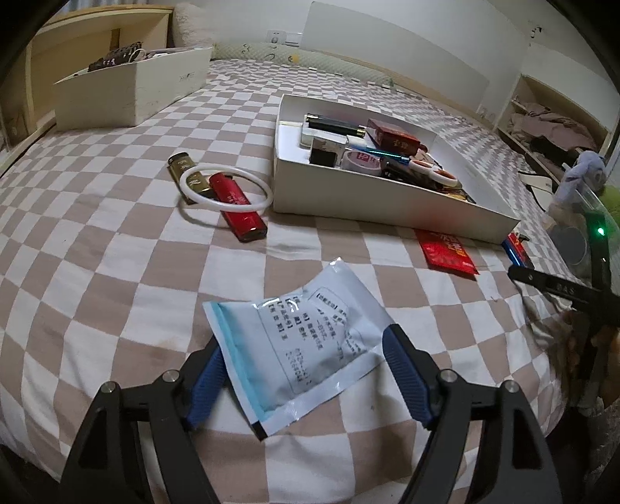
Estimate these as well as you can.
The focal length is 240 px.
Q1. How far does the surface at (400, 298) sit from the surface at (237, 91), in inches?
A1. 21.8 in

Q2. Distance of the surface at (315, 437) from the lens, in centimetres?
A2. 8.9 cm

